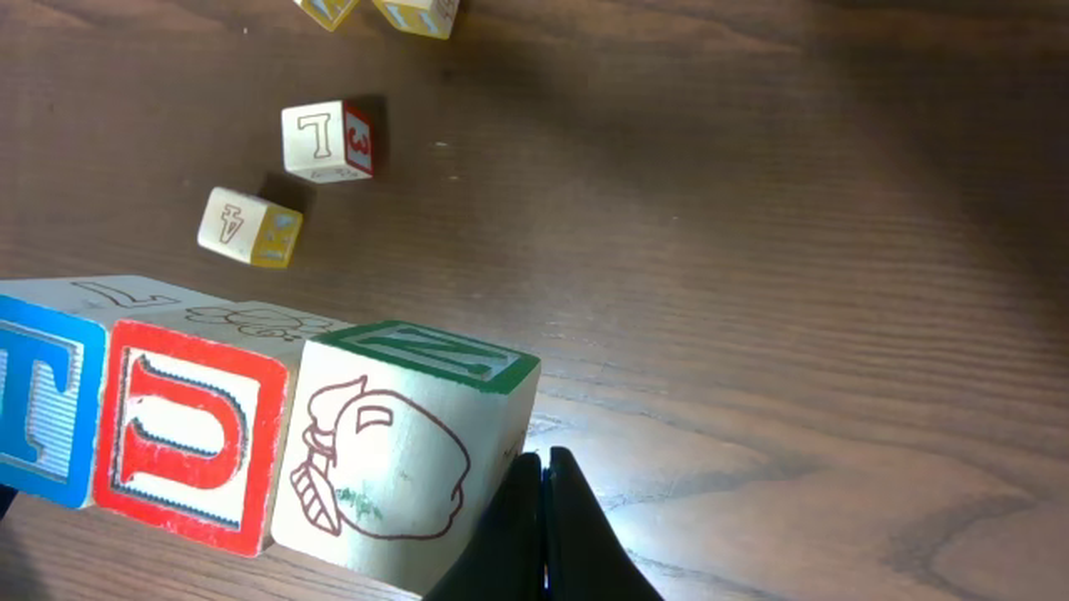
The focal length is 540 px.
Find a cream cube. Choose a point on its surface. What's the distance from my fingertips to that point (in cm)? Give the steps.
Where the fingertips would meet: at (528, 497), depth: about 9.5 cm
Cream cube: at (324, 127), depth: about 24.1 cm
Ahead = object depth - fingertip depth = 24.1 - 9.5 = 14.6 cm
Right of the fingertips: about -9.1 cm
Down from the fingertips: about -11.1 cm
Straight-line distance = sqrt(ahead^2 + right^2 + down^2) = sqrt(14.6^2 + (-9.1)^2 + (-11.1)^2) = 20.5 cm
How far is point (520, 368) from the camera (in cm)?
8.8
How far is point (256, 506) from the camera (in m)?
0.07
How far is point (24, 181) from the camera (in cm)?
30.7
